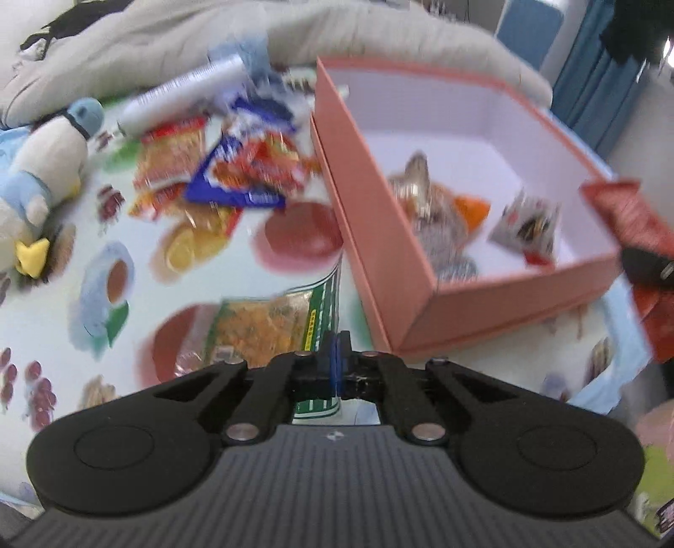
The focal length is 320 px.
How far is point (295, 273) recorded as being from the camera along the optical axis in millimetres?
287

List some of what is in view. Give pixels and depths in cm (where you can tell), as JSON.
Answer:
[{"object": "flat green-and-clear crinkly snack packet", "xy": [270, 325]}, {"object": "orange packet", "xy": [474, 209], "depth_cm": 31.4}]

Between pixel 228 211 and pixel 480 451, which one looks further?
pixel 228 211

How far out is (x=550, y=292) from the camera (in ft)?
0.644

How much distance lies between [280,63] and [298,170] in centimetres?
38.9

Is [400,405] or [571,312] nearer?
[400,405]

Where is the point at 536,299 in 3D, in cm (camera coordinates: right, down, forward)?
(14.7, 2.6, 20.0)

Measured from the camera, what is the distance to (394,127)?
0.442 m

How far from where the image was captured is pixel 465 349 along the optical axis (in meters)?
0.255

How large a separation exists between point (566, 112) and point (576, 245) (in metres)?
2.135

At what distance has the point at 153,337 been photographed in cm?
23.0

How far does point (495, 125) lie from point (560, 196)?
177 millimetres

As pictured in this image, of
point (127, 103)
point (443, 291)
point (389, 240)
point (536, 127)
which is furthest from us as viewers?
point (127, 103)

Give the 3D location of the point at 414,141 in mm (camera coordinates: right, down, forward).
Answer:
(115, -184, 440)

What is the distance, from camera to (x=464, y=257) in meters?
0.269

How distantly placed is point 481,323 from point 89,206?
1.469 ft

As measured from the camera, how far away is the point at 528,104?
0.362 meters

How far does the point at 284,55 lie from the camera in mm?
548
